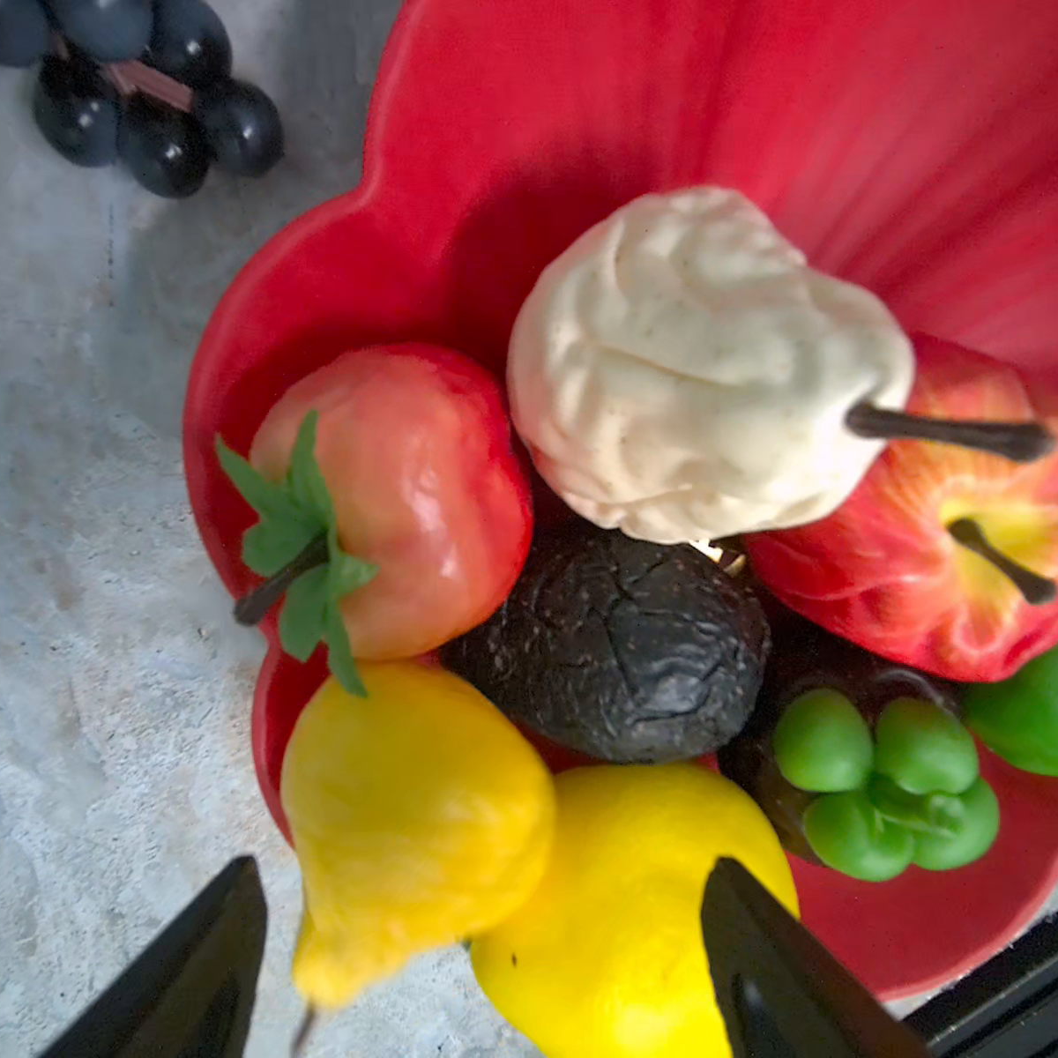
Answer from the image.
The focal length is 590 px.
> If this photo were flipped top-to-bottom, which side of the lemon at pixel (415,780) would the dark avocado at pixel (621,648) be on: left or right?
right
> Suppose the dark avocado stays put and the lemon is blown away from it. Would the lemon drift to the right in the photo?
no
